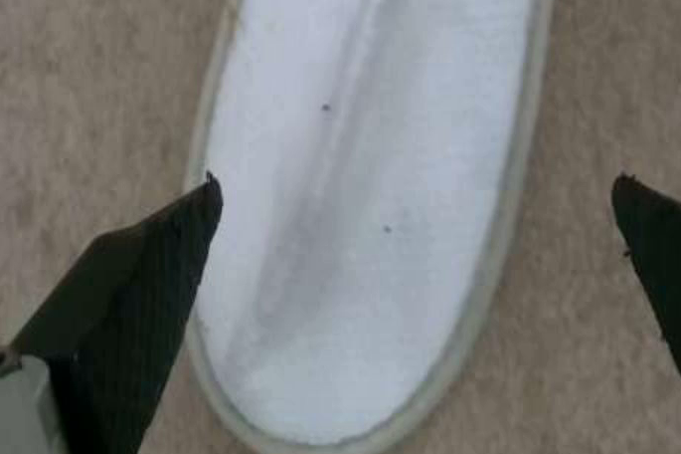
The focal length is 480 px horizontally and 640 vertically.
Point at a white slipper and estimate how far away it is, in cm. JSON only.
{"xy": [380, 139], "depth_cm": 16.3}
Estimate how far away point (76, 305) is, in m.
0.077
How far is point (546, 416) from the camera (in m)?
0.182
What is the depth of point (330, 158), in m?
0.162
